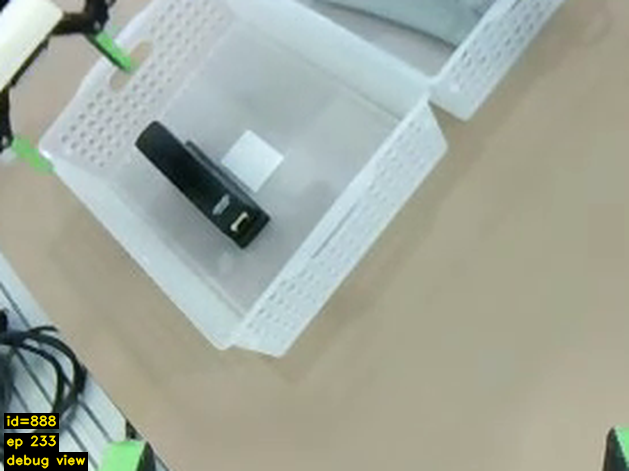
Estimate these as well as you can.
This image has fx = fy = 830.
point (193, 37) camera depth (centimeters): 72
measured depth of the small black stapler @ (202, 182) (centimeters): 62
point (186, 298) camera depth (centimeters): 56
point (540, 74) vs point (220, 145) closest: point (540, 74)
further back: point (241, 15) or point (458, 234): point (241, 15)
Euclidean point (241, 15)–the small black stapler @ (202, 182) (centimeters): 18
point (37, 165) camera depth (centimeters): 79
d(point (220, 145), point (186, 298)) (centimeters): 17
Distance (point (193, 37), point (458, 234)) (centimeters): 31
